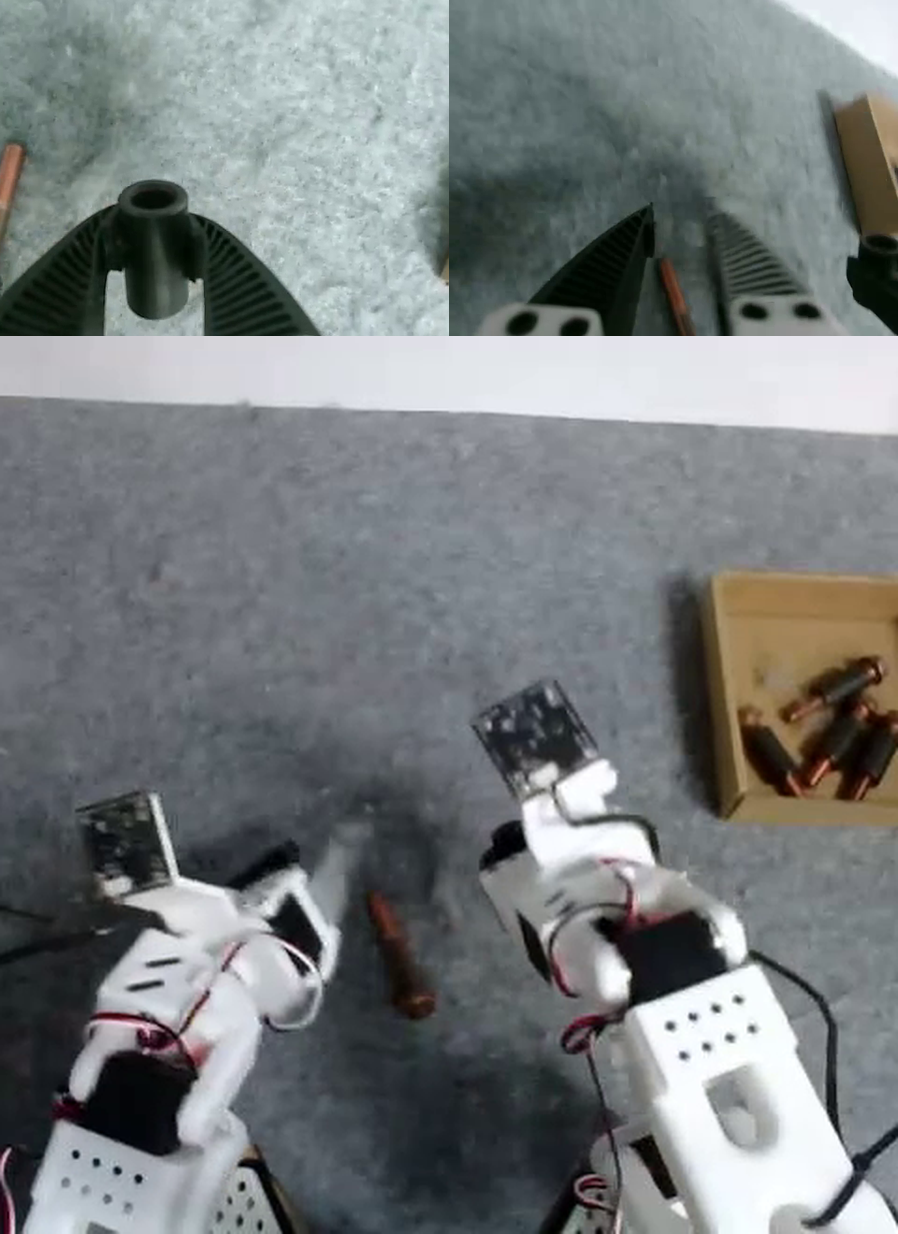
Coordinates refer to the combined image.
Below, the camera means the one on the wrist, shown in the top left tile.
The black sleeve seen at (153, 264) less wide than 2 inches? Yep.
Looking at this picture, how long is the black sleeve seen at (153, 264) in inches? 1.6
